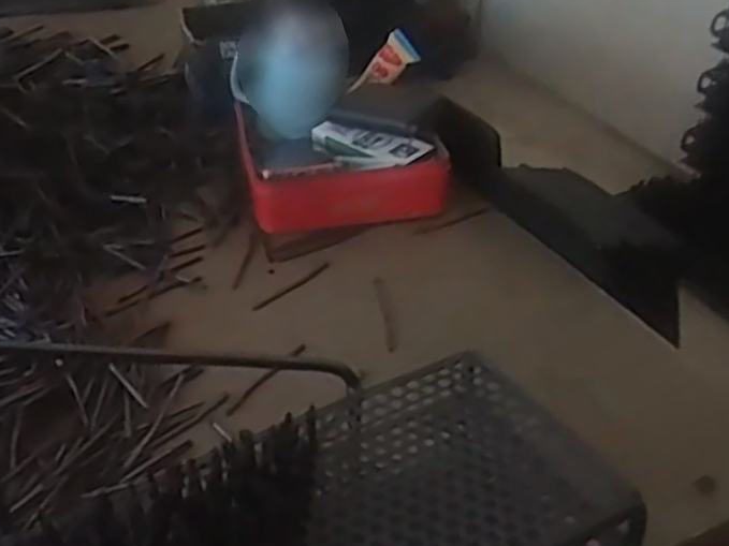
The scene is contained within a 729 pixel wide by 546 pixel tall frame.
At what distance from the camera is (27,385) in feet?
1.908

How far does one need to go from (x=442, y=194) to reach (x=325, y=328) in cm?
21.4

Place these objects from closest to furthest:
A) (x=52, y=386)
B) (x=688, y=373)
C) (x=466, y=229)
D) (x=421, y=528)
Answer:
(x=421, y=528) → (x=52, y=386) → (x=688, y=373) → (x=466, y=229)

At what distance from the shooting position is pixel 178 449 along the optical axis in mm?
583

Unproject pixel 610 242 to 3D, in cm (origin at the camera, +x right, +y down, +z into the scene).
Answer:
(21.0, -2.7, 74.3)

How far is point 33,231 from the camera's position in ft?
2.352

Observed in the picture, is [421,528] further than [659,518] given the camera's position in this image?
No

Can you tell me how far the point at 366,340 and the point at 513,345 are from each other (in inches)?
4.72

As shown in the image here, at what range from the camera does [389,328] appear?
2.306 ft

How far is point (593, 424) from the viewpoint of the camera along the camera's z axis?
0.640m

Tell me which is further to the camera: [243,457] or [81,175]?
[81,175]

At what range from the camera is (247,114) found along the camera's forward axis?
934 mm

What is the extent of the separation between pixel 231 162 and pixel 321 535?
54.8 cm

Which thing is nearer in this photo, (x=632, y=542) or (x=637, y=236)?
(x=632, y=542)

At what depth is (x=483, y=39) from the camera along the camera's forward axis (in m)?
2.234

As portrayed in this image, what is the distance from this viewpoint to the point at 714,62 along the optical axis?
1.577 meters

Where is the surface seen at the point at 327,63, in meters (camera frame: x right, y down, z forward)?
(-0.040, -0.225, 0.877)

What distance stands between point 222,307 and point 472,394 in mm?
265

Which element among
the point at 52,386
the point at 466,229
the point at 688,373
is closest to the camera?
the point at 52,386

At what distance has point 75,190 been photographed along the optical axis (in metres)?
0.788

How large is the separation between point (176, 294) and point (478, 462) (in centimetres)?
34.9

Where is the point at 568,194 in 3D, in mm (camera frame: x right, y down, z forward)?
(182, -71, 768)

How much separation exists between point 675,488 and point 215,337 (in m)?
0.358
